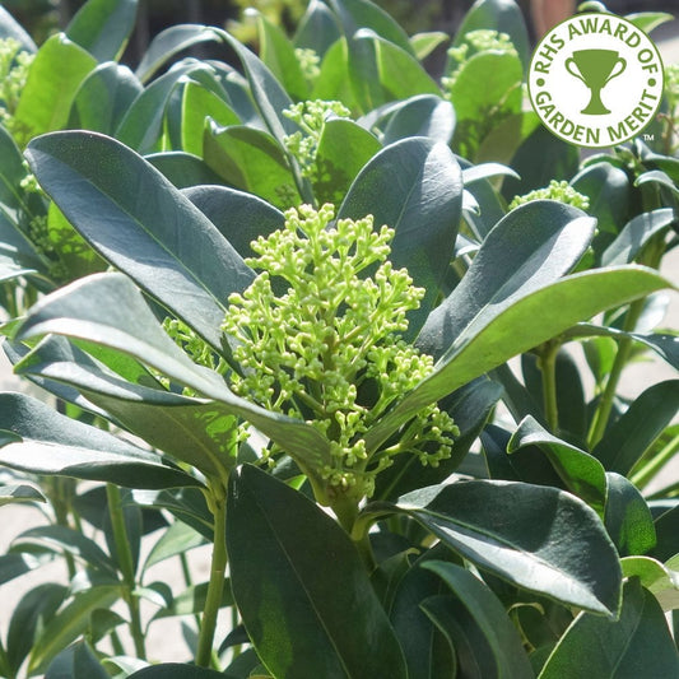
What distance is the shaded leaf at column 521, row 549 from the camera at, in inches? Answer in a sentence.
The distance from the camera to the shaded leaf at column 521, row 549 is 16.2 in.

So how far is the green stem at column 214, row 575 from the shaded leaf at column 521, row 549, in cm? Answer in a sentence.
The actual distance between the green stem at column 214, row 575 and the shaded leaf at column 521, row 549 is close to 11.5 cm.

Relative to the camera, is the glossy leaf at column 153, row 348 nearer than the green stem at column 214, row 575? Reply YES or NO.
YES.

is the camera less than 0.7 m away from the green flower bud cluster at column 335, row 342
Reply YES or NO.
YES.

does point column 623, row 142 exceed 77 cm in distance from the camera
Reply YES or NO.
NO.

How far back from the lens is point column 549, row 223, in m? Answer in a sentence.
From the lens, point column 549, row 223 is about 0.445 m away.

